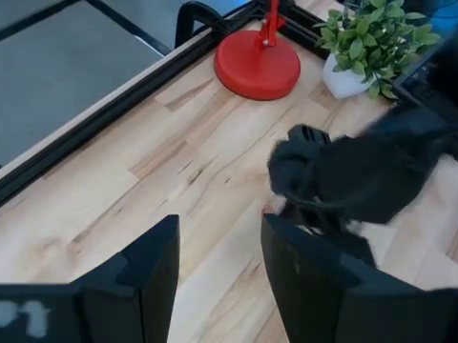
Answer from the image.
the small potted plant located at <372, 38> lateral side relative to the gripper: right
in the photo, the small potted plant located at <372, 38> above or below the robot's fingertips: above
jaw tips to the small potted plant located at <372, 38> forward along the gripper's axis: 36.0 centimeters
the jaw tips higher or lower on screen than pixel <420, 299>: higher
